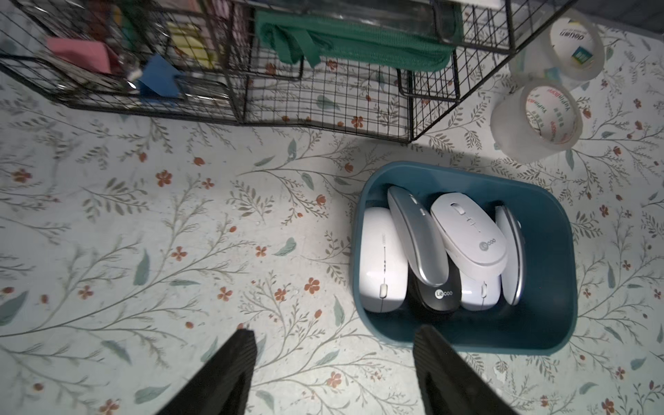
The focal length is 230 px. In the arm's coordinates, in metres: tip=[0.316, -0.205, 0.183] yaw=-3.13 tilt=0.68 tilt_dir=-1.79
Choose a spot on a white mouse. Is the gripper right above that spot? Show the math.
White mouse: at (384, 263)
Spot straight below the gripper: (302, 286)
Gap right in the image ~ 0.082 m
Gap up in the image ~ 0.025 m
Image right, in the arm's axes = (cos(yaw), sin(yaw)) = (cos(-3.13), sin(-3.13)) = (-1.000, -0.012)
Image up, in the arm's axes = (-sin(yaw), cos(yaw)) = (0.012, -1.000)
Move = gap right * image right + gap up * image up = 0.082 * (-1.000, -0.012) + 0.025 * (0.012, -1.000) = (-0.082, -0.026) m
Target = tip + move = (0.316, -0.205) + (-0.082, -0.026) = (0.234, -0.231) m
Distance to move = sqrt((-0.082)**2 + (-0.026)**2) = 0.086 m
Lined up (within 0.02 m)? 0.086 >= 0.02, so no
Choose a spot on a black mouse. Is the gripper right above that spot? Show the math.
Black mouse: at (432, 301)
Spot straight below the gripper: (302, 286)
Gap right in the image ~ 0.137 m
Gap up in the image ~ -0.014 m
Image right, in the arm's axes = (cos(yaw), sin(yaw)) = (cos(-3.13), sin(-3.13)) = (-1.000, -0.012)
Image up, in the arm's axes = (-sin(yaw), cos(yaw)) = (0.012, -1.000)
Move = gap right * image right + gap up * image up = 0.137 * (-1.000, -0.012) + (-0.014) * (0.012, -1.000) = (-0.137, 0.012) m
Target = tip + move = (0.316, -0.205) + (-0.137, 0.012) = (0.179, -0.193) m
Distance to move = sqrt((-0.137)**2 + 0.012**2) = 0.138 m
Lined up (within 0.02 m)? 0.138 >= 0.02, so no
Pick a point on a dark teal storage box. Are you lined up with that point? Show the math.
Dark teal storage box: at (531, 327)
Spot straight below the gripper: (302, 286)
Gap right in the image ~ 0.255 m
Gap up in the image ~ -0.043 m
Image right, in the arm's axes = (cos(yaw), sin(yaw)) = (cos(-3.13), sin(-3.13)) = (-1.000, -0.012)
Image up, in the arm's axes = (-sin(yaw), cos(yaw)) = (0.012, -1.000)
Move = gap right * image right + gap up * image up = 0.255 * (-1.000, -0.012) + (-0.043) * (0.012, -1.000) = (-0.256, 0.040) m
Target = tip + move = (0.316, -0.205) + (-0.256, 0.040) = (0.060, -0.165) m
Distance to move = sqrt((-0.256)**2 + 0.040**2) = 0.259 m
Lined up (within 0.02 m)? 0.259 >= 0.02, so no
